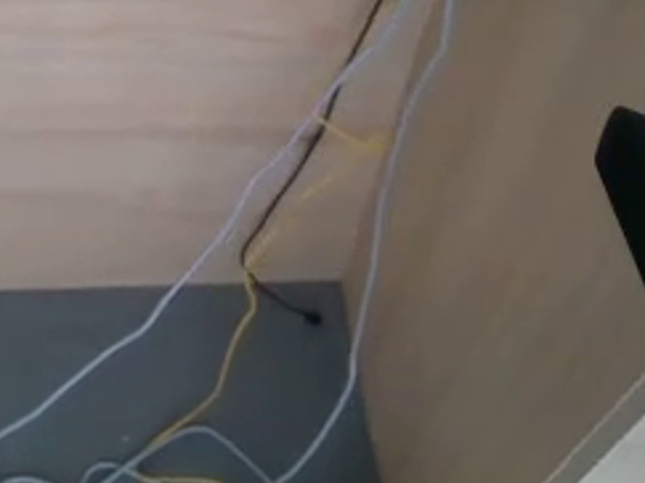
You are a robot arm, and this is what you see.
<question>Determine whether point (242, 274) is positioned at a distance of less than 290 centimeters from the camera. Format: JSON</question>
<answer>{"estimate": true}</answer>
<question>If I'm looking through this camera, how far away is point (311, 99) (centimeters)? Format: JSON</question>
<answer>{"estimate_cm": 98.7}</answer>
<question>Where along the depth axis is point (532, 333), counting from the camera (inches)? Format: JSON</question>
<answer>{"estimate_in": 29.1}</answer>
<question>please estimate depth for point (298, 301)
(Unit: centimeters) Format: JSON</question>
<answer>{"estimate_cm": 123.5}</answer>
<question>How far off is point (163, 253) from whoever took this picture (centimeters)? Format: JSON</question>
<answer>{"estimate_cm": 116.9}</answer>
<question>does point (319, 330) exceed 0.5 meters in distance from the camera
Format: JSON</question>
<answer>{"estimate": true}</answer>
